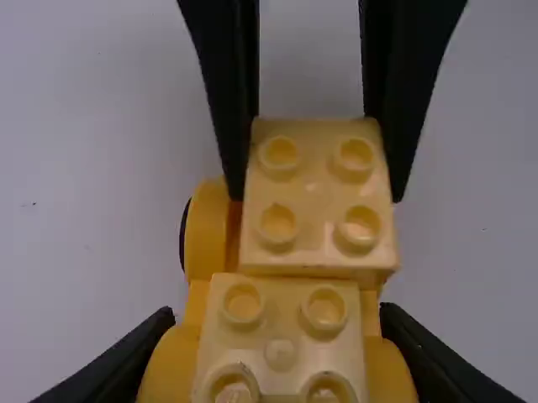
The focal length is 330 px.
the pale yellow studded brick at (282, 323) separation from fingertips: 3 centimeters.
